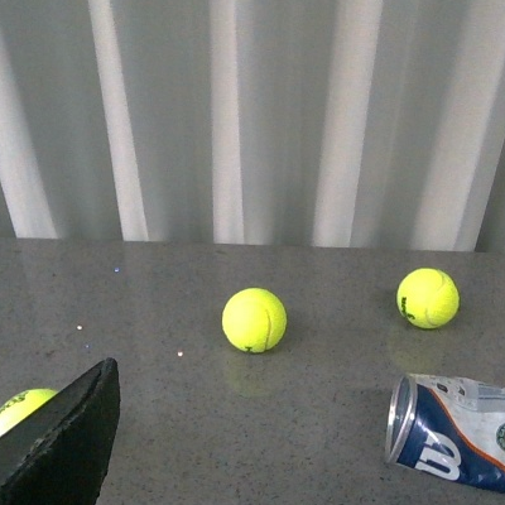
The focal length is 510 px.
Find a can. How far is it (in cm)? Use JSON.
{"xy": [463, 431], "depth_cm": 36.1}
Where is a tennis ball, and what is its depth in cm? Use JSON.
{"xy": [255, 318], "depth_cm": 50.3}
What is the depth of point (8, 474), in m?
0.07
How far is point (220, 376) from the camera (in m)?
0.50
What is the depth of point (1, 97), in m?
0.62
